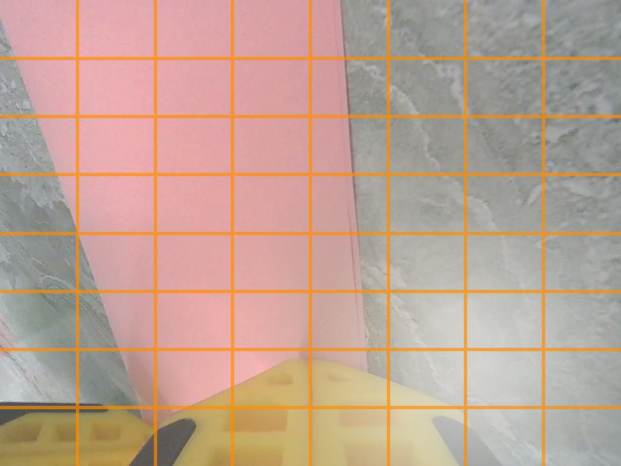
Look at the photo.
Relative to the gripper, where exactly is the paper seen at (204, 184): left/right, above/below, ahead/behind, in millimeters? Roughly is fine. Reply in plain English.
The three-part move needed to put the fingertips on the paper seen at (204, 184) is 26 millimetres left, 45 millimetres up and 14 millimetres forward.

